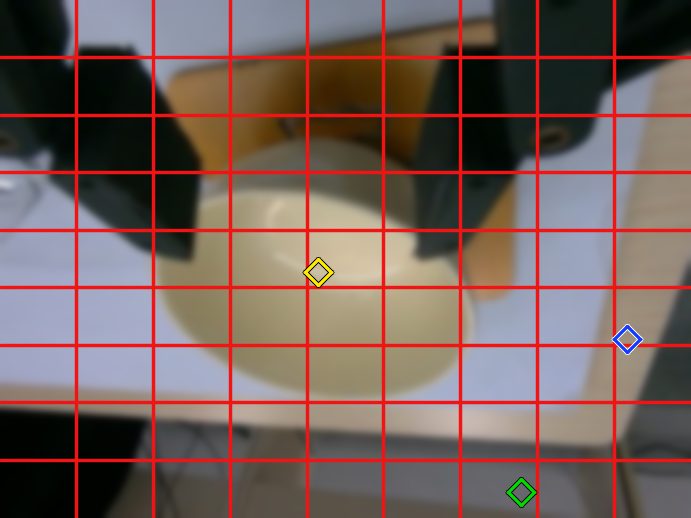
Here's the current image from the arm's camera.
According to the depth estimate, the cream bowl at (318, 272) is 0.237 meters from the camera.
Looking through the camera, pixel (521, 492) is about 2.112 meters away.
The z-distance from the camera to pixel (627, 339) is 0.288 meters.
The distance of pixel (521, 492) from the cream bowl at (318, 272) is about 2.299 meters.
